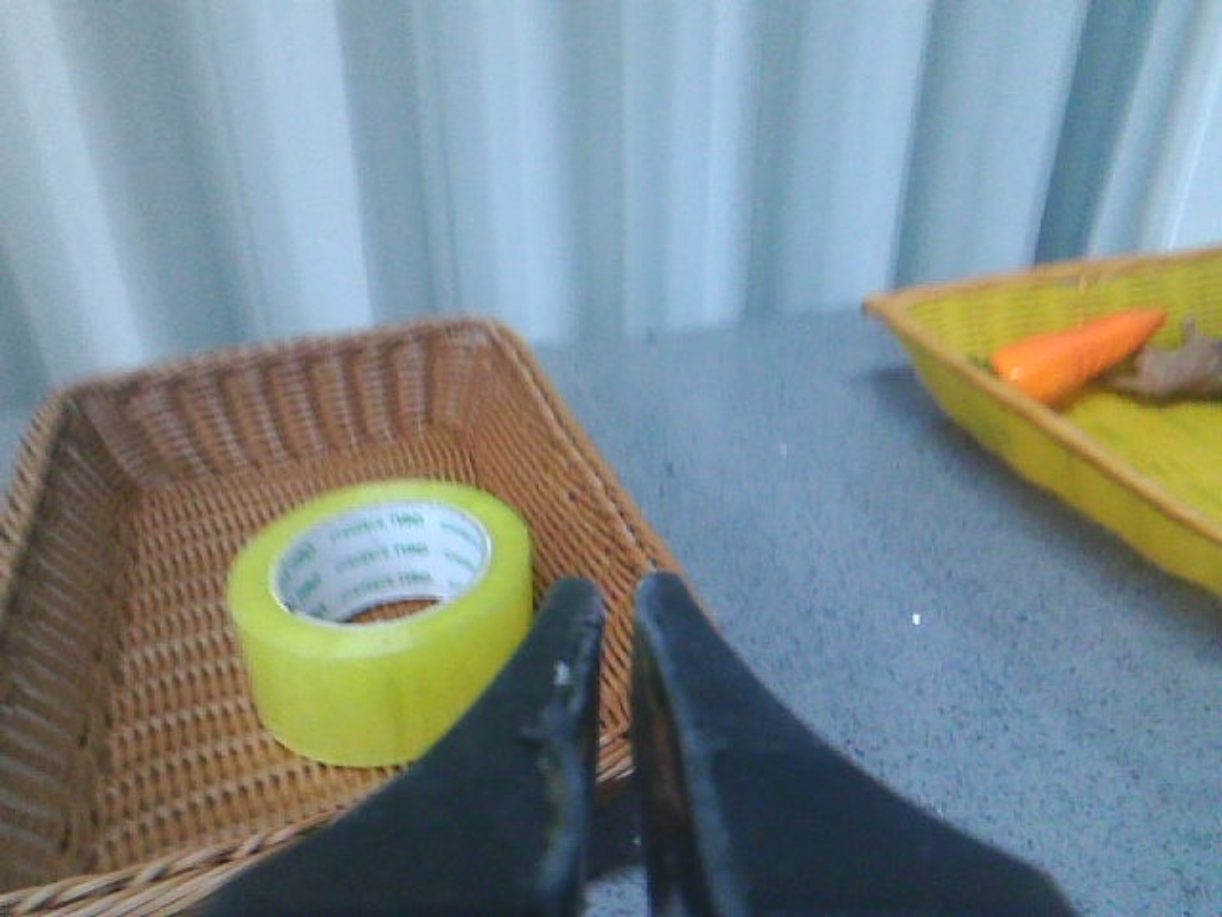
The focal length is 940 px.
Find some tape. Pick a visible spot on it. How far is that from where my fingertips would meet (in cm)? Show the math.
Where the fingertips would meet: pixel (609, 688), depth ~ 11.6 cm
Tape: pixel (350, 692), depth ~ 31.2 cm
Forward = object depth - fingertip depth = 31.2 - 11.6 = 19.6 cm
Right of the fingertips ~ -8.6 cm
Down from the fingertips ~ 5.7 cm
Straight-line distance = sqrt(forward**2 + right**2 + down**2) = sqrt(19.6**2 + (-8.6)**2 + 5.7**2) = 22.1 cm
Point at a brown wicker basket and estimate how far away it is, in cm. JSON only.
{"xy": [146, 784], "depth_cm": 32.4}
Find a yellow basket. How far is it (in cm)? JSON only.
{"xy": [1079, 444], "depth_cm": 41.9}
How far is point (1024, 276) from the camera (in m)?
0.590
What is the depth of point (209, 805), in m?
0.317
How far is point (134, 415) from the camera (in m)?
0.485
